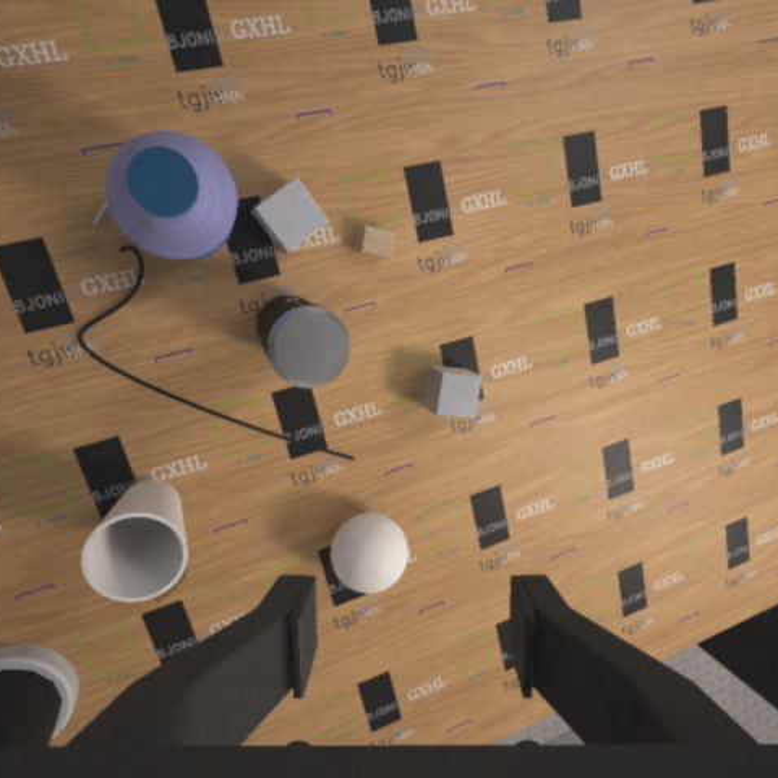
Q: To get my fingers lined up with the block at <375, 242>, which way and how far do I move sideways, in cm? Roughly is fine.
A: 3 centimeters to the left
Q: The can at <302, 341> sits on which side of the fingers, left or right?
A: Left
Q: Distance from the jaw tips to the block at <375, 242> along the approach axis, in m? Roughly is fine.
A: 0.34 meters
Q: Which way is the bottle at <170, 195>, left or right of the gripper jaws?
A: Left
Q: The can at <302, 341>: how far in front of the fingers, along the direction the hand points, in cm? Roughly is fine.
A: 21 centimeters
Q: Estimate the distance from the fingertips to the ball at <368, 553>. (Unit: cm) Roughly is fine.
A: 33 centimeters
